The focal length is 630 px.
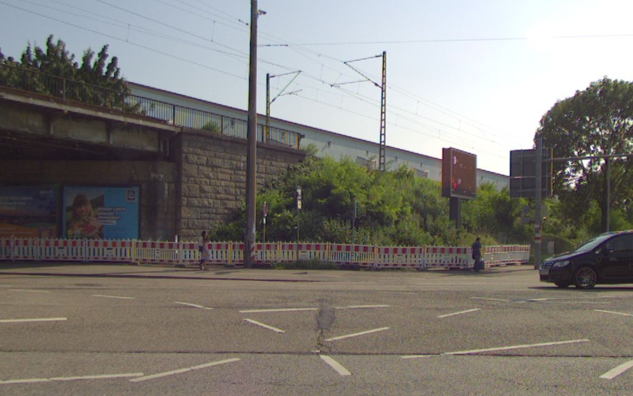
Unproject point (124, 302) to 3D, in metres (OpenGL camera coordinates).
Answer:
(-3.75, -1.97, -12.04)

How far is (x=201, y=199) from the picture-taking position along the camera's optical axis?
30843 millimetres

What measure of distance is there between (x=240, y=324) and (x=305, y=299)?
3586 mm

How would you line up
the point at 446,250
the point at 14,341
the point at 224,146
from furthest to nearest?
1. the point at 224,146
2. the point at 446,250
3. the point at 14,341

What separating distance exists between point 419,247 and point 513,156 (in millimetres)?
8259

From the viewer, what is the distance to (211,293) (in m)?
14.2

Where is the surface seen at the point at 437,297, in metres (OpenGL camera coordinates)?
(2.59, -2.05, -13.44)

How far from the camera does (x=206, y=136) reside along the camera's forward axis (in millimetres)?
31129

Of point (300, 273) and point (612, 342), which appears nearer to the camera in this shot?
point (612, 342)

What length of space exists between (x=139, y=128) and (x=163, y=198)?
3.31m

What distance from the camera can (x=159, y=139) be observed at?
30.2 metres

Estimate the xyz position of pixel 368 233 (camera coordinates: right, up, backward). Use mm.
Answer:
(2465, -1623, -29516)

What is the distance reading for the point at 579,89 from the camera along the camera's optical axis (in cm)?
4695

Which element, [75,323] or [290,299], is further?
[290,299]

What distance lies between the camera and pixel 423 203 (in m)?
36.8

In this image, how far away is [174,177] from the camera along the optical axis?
30.0 metres

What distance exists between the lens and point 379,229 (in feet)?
100

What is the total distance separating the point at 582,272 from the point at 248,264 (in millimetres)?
14272

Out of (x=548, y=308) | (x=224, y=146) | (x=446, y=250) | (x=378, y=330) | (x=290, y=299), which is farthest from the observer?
(x=224, y=146)

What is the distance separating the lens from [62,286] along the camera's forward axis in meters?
16.3

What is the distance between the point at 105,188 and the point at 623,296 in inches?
894

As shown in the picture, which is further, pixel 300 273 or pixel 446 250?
pixel 446 250

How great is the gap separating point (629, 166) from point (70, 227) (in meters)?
38.6
